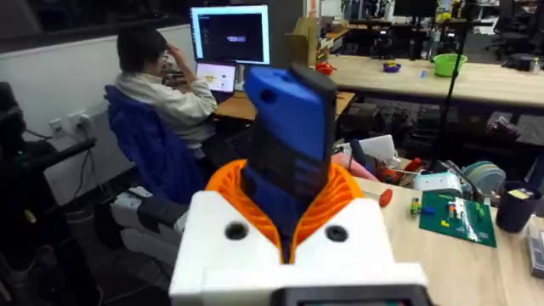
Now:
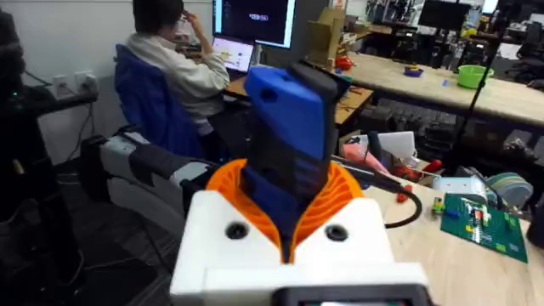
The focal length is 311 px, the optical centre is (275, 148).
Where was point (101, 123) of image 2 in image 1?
[100, 159]
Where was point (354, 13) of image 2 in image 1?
[330, 13]
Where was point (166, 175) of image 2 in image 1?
[170, 224]
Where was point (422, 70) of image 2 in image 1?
[399, 65]
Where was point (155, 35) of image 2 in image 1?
[141, 72]
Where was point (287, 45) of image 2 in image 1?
[267, 61]
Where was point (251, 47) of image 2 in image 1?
[233, 67]
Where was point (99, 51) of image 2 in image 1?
[88, 91]
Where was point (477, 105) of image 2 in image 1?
[454, 94]
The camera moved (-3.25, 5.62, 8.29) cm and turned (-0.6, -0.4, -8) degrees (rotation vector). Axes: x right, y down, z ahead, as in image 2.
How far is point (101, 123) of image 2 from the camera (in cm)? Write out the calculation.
Match in image 1: (100, 159)
Lens distortion: small
Corrected for the turn = (100, 159) rotated by (0.6, 0.4, 8) degrees = (103, 131)
Parallax in y = 131 - 123 = 8 px, too small to triangulate
Depth ≈ 225.5 cm
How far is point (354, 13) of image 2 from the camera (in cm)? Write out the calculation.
Match in image 1: (330, 13)
Lens distortion: small
Corrected for the turn = (330, 13) rotated by (0.6, 0.4, 8) degrees = (351, 18)
Parallax in y = 18 - 13 = 5 px, too small to triangulate
Depth ≈ 493.7 cm
